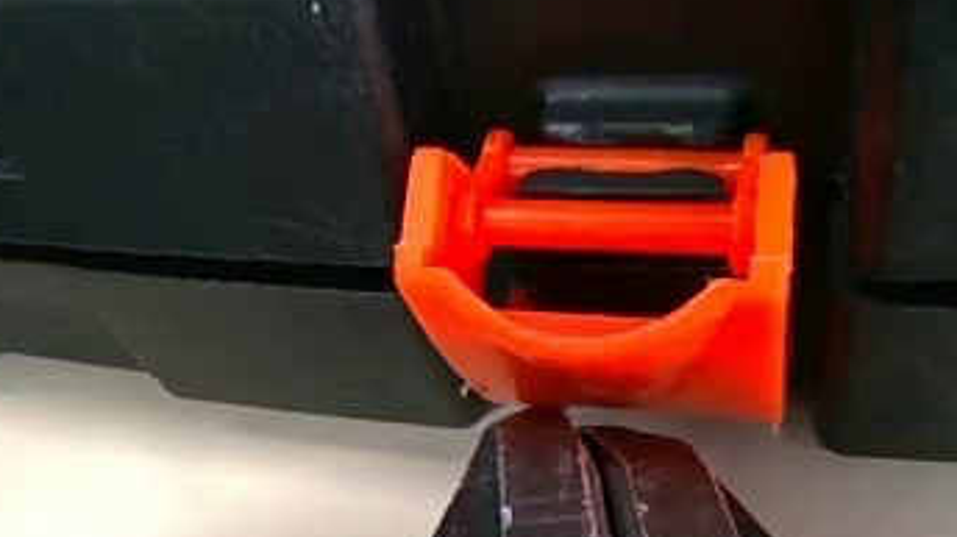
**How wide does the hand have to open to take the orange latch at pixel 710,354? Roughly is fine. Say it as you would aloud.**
twenty millimetres

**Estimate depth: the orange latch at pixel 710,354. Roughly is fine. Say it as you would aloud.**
eighty-one millimetres

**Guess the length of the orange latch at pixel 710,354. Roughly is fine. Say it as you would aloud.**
twenty-nine millimetres

